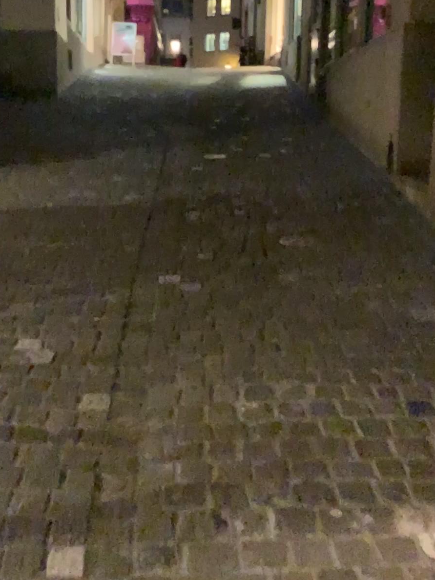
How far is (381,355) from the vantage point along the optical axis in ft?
9.30

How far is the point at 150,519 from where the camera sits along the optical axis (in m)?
1.97

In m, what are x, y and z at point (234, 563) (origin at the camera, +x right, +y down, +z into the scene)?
(0.04, 0.62, 1.82)

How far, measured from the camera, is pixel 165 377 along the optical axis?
270 cm

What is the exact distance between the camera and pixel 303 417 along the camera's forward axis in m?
2.43

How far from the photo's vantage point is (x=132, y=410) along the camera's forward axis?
8.16 feet

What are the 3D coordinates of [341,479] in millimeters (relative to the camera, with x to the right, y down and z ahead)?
(324, 499, 2122)

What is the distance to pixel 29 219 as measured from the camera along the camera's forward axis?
14.6ft

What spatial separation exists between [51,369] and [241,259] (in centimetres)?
140

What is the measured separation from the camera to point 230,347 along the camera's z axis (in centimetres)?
292

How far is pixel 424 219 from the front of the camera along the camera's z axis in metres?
4.54

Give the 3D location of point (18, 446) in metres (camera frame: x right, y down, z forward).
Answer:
(-0.57, 0.45, 2.26)

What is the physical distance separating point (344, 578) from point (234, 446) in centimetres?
58

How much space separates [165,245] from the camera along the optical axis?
407 cm
